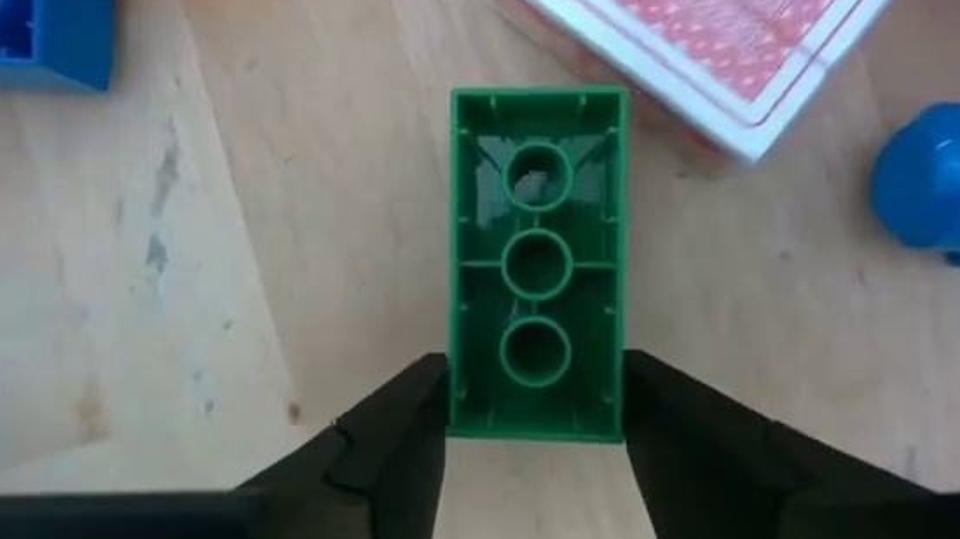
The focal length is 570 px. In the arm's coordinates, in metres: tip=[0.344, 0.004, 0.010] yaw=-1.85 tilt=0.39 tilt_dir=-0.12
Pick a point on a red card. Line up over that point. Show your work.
Red card: at (709, 30)
Where the gripper would land: (529, 369)
Offset right in the picture ≈ 0.033 m
Offset up in the picture ≈ 0.063 m
Picture right, in the arm's axes = (cos(yaw), sin(yaw)) = (cos(-1.85), sin(-1.85)) = (-0.276, -0.961)
Picture up, in the arm's axes = (-sin(yaw), cos(yaw)) = (0.961, -0.276)
Move = offset right × picture right + offset up × picture up = 0.033 × (-0.276, -0.961) + 0.063 × (0.961, -0.276) = (0.051, -0.049) m
New position = tip + move = (0.344, 0.004) + (0.051, -0.049) = (0.395, -0.045) m
Distance to move = √(0.051² + (-0.049)²) = 0.071 m
Lined up before moving (within 0.02 m)? 0.071 ≥ 0.02, so no
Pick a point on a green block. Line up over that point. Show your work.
Green block: at (536, 264)
Where the gripper would land: (529, 369)
Offset right in the picture ≈ 0.001 m
Offset up in the picture ≈ 0.020 m
Picture right, in the arm's axes = (cos(yaw), sin(yaw)) = (cos(-1.85), sin(-1.85)) = (-0.276, -0.961)
Picture up, in the arm's axes = (-sin(yaw), cos(yaw)) = (0.961, -0.276)
Move = offset right × picture right + offset up × picture up = 0.001 × (-0.276, -0.961) + 0.020 × (0.961, -0.276) = (0.019, -0.006) m
New position = tip + move = (0.344, 0.004) + (0.019, -0.006) = (0.363, -0.002) m
Distance to move = √(0.019² + (-0.006)²) = 0.01992 m
Lined up before moving (within 0.02 m)? 0.01992 < 0.02, so yes
